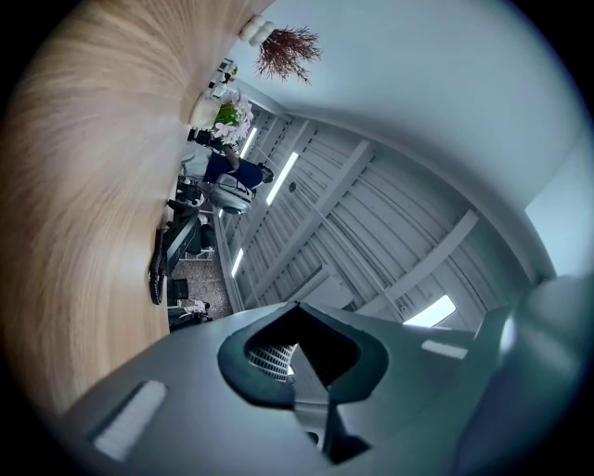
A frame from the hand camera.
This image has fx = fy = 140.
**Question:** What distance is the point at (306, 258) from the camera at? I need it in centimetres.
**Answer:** 286.9 centimetres

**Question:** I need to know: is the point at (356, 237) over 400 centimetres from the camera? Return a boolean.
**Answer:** false

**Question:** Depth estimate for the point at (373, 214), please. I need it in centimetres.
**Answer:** 200.2 centimetres

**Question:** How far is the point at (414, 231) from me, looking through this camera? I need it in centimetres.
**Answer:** 157.3 centimetres

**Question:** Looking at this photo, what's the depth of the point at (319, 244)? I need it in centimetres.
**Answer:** 266.3 centimetres

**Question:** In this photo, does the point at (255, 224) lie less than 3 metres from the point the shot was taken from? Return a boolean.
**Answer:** false

